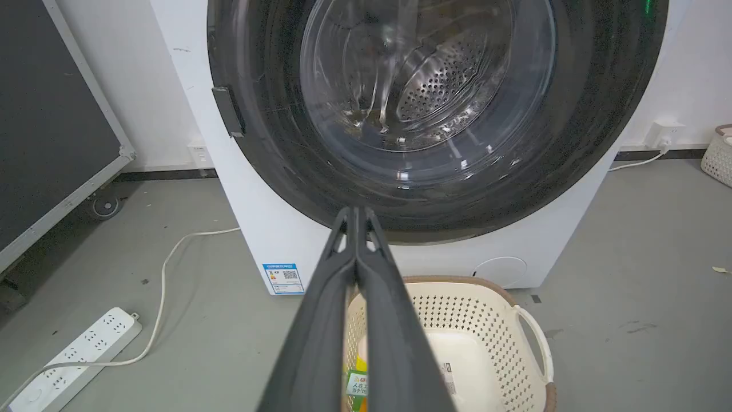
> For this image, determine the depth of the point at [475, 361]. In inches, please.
Around 20.7 in.
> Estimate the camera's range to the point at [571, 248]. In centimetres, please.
Looks like 71.9 cm.
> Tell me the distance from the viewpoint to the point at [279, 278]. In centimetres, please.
Maybe 59.3 cm.
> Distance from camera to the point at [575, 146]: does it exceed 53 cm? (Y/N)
N
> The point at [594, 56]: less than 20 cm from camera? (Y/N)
N
